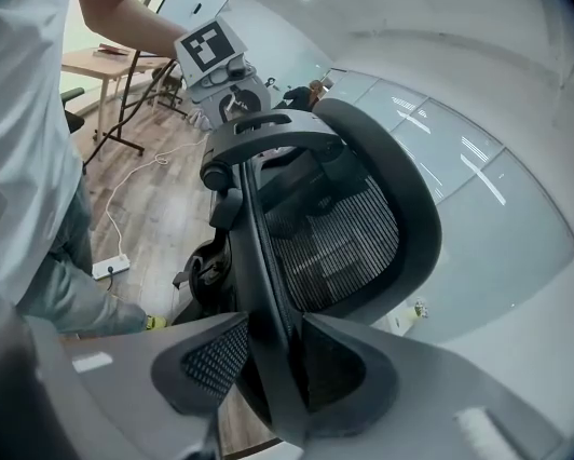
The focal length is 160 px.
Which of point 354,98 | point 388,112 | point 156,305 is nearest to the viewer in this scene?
point 156,305

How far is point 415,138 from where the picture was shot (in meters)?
1.425

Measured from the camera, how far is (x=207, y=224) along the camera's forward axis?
1.224 metres

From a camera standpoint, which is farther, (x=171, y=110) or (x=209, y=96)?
(x=171, y=110)

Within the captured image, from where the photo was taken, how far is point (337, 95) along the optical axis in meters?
2.635

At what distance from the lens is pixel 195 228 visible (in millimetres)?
1136

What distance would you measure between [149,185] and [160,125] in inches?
43.03

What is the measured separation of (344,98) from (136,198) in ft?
11.121

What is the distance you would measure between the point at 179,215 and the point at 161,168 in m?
0.553

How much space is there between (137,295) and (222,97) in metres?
1.020

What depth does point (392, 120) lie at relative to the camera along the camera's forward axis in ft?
5.530

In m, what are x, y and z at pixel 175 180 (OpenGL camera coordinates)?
(-0.982, 0.445, -1.243)

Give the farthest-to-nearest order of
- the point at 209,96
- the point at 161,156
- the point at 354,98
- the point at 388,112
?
the point at 354,98, the point at 388,112, the point at 161,156, the point at 209,96

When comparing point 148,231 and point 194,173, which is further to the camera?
point 194,173

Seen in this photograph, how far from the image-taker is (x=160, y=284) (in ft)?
2.546

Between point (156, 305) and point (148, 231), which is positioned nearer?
point (156, 305)

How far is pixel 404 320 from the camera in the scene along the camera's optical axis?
935 millimetres

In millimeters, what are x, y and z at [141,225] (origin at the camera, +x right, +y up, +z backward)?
(-969, 41, -869)

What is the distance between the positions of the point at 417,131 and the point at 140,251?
8.978 ft

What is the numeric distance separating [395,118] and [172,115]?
2990 mm

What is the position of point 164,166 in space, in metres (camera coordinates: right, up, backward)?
(-1.122, 0.597, -1.239)

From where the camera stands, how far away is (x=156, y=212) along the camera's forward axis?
3.247 ft

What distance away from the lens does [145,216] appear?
91.4 centimetres
